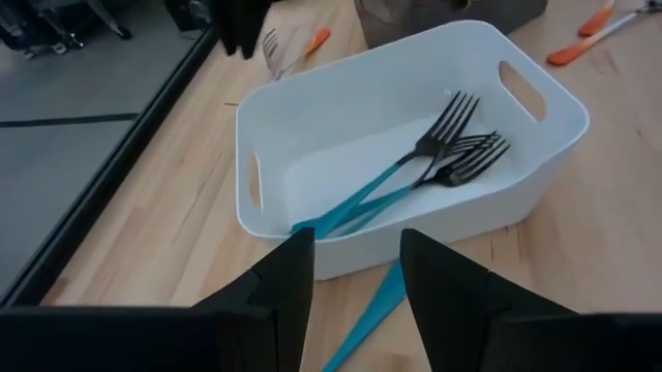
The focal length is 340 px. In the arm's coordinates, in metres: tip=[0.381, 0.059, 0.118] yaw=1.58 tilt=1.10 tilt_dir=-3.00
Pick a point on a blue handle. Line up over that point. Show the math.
Blue handle: pixel (374, 306)
Going straight down, the gripper lands at: (401, 355)
Offset right in the picture ≈ -0.013 m
Offset up in the picture ≈ 0.030 m
Picture right, in the arm's axes = (cos(yaw), sin(yaw)) = (cos(1.58), sin(1.58)) = (-0.009, 1.000)
Picture up, in the arm's axes = (-sin(yaw), cos(yaw)) = (-1.000, -0.009)
Move = offset right × picture right + offset up × picture up = -0.013 × (-0.009, 1.000) + 0.030 × (-1.000, -0.009) = (-0.030, -0.013) m
New position = tip + move = (0.381, 0.059) + (-0.030, -0.013) = (0.351, 0.046) m
Distance to move = √((-0.030)² + (-0.013)²) = 0.033 m
Lined up already (within 0.02 m)? 0.033 ≥ 0.02, so no
